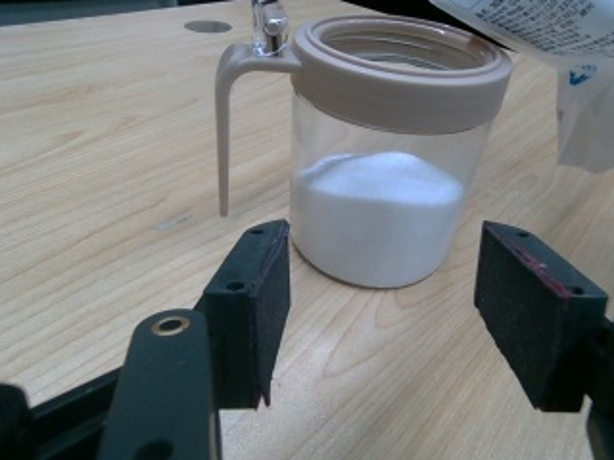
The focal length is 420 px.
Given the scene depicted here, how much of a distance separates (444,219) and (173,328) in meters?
0.204

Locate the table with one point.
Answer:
[60,144]

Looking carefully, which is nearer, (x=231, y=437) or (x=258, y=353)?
(x=258, y=353)

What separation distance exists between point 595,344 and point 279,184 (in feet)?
0.971

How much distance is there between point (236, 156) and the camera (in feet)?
1.232

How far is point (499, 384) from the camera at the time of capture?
0.715 ft

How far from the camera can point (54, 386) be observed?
201 mm

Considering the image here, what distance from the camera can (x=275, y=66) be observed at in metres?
0.222

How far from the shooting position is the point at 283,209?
32.3 cm

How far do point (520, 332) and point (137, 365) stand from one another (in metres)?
0.072

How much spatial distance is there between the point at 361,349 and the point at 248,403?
163 mm

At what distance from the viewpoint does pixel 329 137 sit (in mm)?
228

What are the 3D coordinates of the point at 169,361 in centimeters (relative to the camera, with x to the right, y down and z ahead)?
(-2.0, 2.0, 6.4)

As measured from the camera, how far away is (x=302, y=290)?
0.269 metres

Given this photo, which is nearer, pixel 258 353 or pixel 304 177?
pixel 258 353

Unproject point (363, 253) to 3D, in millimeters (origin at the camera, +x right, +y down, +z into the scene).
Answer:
(35, 15, 251)

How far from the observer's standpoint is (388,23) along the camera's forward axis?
24.9cm

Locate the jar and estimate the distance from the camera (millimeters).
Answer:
(388, 192), 229 millimeters
